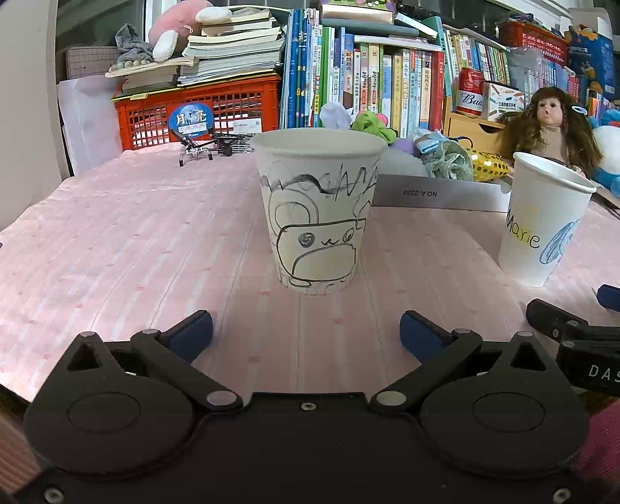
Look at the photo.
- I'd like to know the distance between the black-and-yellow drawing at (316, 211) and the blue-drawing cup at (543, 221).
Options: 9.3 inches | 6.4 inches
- 6.4 inches
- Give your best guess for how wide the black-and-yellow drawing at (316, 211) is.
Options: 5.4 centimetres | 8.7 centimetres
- 5.4 centimetres
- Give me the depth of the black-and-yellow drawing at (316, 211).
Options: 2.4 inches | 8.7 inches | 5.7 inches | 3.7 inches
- 5.7 inches
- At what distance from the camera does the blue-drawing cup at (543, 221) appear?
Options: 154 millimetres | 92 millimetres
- 154 millimetres
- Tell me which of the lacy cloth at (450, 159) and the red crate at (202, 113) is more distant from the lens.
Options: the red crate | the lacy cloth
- the red crate
